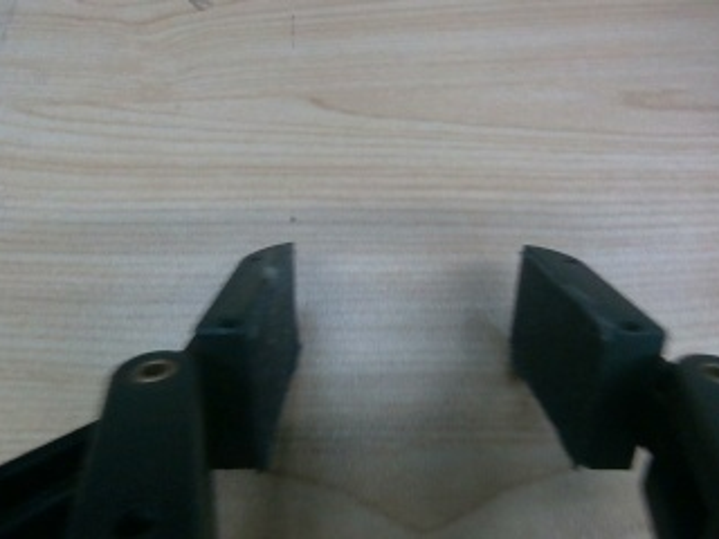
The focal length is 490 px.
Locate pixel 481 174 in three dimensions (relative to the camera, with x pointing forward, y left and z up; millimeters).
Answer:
(130, -33, 25)

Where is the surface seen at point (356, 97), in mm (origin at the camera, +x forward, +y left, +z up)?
(143, 1, 50)

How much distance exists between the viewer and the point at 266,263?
3.48 inches

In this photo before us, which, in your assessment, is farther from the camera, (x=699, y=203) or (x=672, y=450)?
(x=699, y=203)

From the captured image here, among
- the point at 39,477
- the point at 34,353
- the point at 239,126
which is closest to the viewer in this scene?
the point at 39,477

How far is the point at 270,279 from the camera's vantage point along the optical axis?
0.275ft

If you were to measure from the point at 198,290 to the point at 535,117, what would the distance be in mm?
103

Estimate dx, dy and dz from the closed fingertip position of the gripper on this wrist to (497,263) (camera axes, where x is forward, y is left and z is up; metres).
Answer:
(0.005, -0.024, 0.009)

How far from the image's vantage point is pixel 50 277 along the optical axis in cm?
12.3

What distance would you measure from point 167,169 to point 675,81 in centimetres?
15.0

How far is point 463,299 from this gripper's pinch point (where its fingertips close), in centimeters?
1.5

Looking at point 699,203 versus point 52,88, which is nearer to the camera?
point 699,203

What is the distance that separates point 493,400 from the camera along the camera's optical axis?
0.107m

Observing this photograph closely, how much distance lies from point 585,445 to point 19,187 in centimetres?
15.1

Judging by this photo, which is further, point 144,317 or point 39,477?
point 144,317

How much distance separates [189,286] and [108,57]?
0.088 metres

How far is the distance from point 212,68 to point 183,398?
12.0 cm

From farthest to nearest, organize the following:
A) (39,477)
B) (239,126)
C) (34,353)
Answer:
(239,126) → (34,353) → (39,477)

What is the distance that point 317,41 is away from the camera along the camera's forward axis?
0.153 meters

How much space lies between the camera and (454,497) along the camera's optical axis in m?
0.097

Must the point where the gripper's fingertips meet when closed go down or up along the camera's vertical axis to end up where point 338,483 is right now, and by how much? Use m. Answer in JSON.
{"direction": "down", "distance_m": 0.037}

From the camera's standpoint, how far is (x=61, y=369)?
0.112m

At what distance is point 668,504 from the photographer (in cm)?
6.4

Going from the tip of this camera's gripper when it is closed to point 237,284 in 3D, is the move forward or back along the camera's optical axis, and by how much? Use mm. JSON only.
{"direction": "back", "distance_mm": 32}

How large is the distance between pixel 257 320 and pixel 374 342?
0.146 feet

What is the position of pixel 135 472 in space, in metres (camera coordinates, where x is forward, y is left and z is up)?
(0.051, 0.023, -0.021)

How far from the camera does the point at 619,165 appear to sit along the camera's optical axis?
0.130 m
